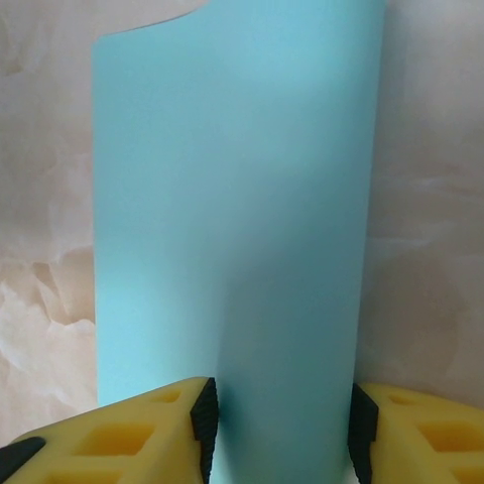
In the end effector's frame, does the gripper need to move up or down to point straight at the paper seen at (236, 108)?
Up.

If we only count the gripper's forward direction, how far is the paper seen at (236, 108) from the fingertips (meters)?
~0.028m.

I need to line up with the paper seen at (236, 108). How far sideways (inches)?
Left by 0.5in.

